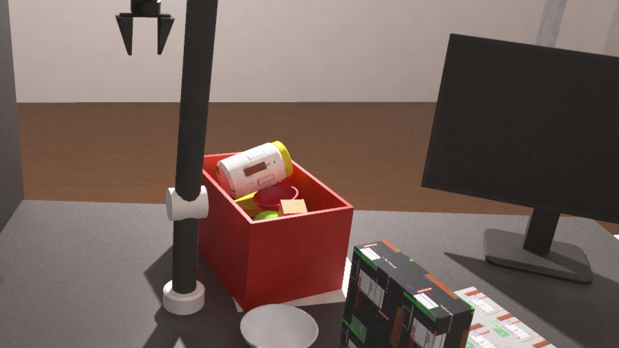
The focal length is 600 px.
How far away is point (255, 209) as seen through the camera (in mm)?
1161

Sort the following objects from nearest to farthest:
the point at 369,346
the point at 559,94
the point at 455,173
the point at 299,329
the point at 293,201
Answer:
the point at 369,346 → the point at 299,329 → the point at 293,201 → the point at 559,94 → the point at 455,173

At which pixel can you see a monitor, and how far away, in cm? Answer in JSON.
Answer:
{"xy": [529, 143], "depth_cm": 124.2}

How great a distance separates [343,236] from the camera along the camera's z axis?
3.534 feet

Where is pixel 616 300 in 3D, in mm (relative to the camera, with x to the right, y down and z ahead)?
(609, 251, 1193)

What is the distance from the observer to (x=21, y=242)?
45.67 inches

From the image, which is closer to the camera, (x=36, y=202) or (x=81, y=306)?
(x=81, y=306)

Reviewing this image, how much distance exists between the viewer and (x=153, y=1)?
46.04 inches

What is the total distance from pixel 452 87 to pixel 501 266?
38.9 centimetres

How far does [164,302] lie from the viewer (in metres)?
1.01

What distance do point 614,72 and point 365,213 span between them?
0.61 m

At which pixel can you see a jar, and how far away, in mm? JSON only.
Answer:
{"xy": [254, 170], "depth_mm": 1122}

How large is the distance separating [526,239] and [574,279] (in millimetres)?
133

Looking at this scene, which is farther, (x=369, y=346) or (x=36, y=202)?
(x=36, y=202)

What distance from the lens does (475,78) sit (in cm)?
122.2

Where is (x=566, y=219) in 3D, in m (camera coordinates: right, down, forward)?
(0.654, 0.117, 1.532)

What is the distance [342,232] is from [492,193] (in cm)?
41.0

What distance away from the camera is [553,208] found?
1.28m

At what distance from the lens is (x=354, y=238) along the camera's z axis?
1.32 m

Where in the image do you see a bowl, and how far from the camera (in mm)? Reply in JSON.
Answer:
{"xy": [273, 196], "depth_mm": 1173}
